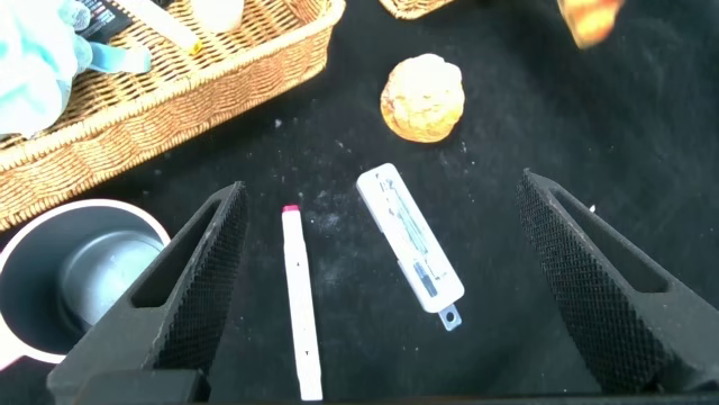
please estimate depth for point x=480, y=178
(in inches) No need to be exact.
14 in
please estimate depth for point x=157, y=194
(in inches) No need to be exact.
11 in
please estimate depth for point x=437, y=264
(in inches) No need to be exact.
12 in
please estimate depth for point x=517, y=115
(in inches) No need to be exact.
15 in
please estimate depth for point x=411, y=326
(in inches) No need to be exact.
11 in
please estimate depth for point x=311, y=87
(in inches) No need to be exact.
13 in
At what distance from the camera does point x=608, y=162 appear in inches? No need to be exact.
15 in
